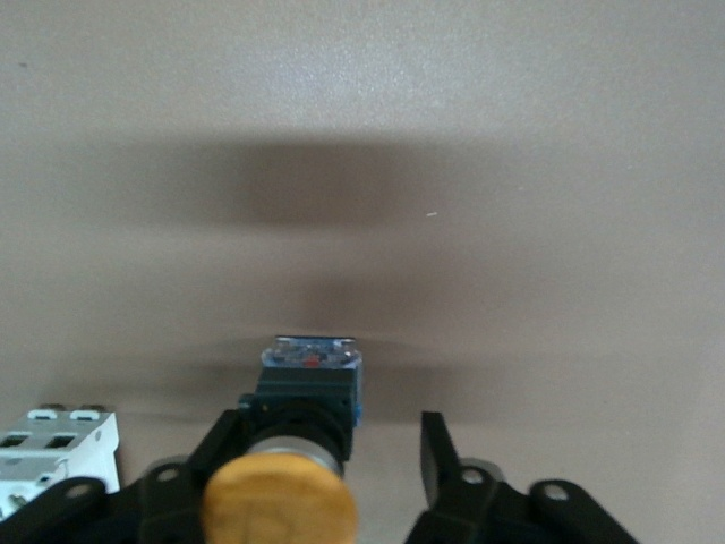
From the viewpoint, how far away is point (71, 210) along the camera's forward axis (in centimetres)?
16.0

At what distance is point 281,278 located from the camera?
6.65 inches

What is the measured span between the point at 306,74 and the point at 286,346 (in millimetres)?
98

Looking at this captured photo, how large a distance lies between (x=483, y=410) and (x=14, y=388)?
0.20 m

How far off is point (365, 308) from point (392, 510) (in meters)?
0.10

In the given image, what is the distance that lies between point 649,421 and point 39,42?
276 mm

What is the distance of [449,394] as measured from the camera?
185 millimetres

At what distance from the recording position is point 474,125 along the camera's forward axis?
6.05 inches

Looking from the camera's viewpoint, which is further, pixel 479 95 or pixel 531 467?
pixel 531 467

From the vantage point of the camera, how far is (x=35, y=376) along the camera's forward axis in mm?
179

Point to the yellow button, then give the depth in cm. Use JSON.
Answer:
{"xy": [281, 503], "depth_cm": 10.3}

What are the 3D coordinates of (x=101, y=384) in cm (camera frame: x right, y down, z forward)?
(-11.0, 4.6, 18.1)

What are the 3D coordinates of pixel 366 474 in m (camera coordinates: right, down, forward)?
(0.000, 0.090, 0.197)

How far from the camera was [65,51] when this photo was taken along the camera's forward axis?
14.4 cm

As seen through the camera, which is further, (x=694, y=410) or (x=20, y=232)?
(x=694, y=410)

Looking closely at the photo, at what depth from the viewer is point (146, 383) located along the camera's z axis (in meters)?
0.18

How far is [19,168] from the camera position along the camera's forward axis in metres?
0.15
